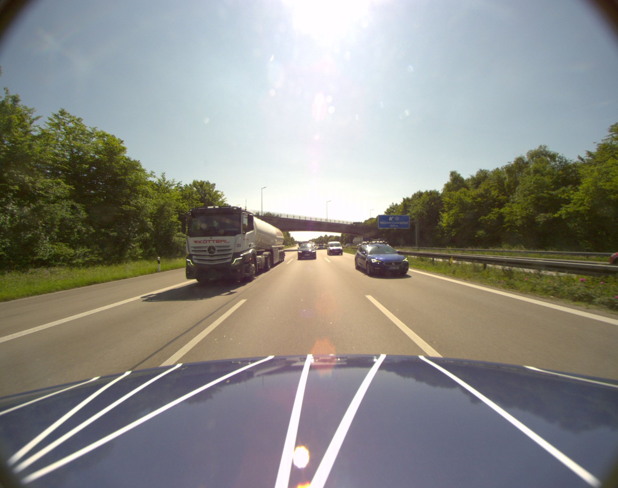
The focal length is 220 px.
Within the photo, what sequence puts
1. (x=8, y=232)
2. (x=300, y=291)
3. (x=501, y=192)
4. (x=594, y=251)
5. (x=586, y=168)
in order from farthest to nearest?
1. (x=501, y=192)
2. (x=586, y=168)
3. (x=594, y=251)
4. (x=8, y=232)
5. (x=300, y=291)

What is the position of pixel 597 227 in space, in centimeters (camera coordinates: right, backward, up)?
(2998, -2262, 200)

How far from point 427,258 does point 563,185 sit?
3298cm

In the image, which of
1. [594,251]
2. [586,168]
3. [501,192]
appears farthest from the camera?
[501,192]

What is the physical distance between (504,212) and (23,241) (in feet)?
164

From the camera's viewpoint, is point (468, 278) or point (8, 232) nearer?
point (468, 278)

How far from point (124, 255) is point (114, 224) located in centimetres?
233

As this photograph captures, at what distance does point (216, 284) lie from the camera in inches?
387

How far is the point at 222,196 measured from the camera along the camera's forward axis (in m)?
38.3

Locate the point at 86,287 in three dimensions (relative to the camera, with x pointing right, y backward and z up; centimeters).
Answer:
(-1020, -989, -190)

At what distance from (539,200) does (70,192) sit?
4763cm

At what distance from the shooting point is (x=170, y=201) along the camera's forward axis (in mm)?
23034

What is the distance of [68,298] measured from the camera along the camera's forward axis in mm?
7875

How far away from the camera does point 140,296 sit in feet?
25.5

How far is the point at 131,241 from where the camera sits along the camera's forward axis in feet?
55.4

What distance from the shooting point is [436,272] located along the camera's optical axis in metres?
10.9

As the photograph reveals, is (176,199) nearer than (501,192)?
Yes

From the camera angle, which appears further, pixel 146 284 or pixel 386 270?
pixel 386 270

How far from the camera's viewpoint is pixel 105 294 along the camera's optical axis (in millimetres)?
8459

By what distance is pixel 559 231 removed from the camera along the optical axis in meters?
25.5

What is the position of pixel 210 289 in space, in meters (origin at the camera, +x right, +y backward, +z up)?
(-3.93, -8.52, -1.70)

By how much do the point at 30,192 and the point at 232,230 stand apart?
11.4m

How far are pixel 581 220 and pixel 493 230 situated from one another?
1125cm
